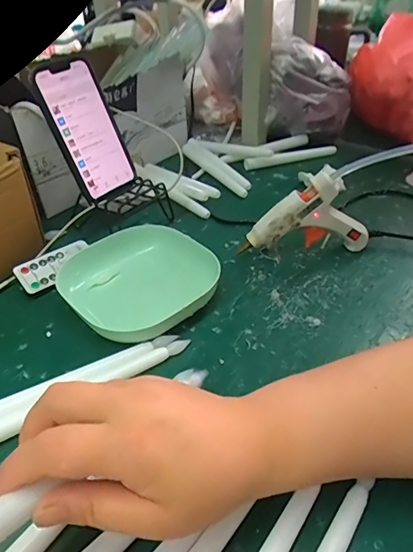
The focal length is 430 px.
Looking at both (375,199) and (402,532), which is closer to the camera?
(402,532)

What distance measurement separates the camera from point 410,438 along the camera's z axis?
0.248 meters

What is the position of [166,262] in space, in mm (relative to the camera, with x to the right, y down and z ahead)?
(-42, -14, 449)

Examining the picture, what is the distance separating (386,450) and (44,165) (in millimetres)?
483

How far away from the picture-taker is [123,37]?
70.2 cm

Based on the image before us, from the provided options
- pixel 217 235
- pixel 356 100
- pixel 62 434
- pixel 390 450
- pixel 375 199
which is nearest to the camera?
pixel 62 434

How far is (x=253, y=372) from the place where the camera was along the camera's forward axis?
35.8 cm

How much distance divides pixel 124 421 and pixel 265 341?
20.5 cm

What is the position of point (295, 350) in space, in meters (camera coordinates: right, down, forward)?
(0.079, 0.065, 0.376)

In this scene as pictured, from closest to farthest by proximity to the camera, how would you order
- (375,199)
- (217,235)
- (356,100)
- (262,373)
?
(262,373)
(217,235)
(375,199)
(356,100)

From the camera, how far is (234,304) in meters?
0.422

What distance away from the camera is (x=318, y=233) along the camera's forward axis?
1.507 feet

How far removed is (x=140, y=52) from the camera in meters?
0.625

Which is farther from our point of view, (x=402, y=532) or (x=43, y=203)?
(x=43, y=203)

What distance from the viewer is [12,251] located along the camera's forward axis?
1.534 ft

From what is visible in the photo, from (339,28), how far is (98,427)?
87.8 cm

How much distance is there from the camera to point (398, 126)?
2.132 ft

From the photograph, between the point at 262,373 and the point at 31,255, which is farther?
the point at 31,255

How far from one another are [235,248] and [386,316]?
0.582 ft

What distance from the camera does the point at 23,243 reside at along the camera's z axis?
18.66 inches

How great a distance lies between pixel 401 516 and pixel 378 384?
92mm

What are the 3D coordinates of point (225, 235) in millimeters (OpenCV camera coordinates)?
(24, -50, 517)

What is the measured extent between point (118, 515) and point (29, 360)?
8.61 inches
